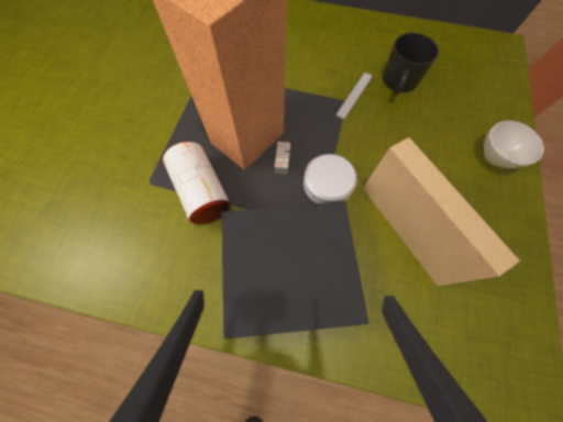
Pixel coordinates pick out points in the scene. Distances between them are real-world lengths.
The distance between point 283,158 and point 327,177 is 3.3 in.
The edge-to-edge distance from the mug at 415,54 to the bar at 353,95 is 0.8 in.
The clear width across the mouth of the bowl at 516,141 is 3.3 in.
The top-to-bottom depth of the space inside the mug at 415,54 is 2.6 in.
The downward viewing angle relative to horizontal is 69 deg.
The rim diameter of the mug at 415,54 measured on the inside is 3.0 in.
